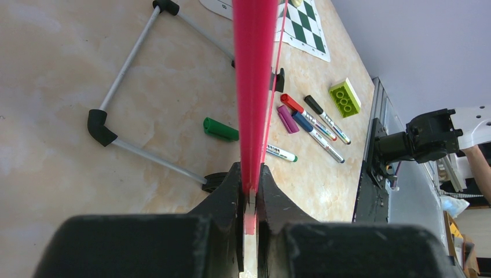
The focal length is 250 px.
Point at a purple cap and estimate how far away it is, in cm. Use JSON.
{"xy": [284, 113], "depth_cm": 33.7}
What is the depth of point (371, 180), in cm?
50.8
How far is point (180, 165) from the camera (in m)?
0.210
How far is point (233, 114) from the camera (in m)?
0.272
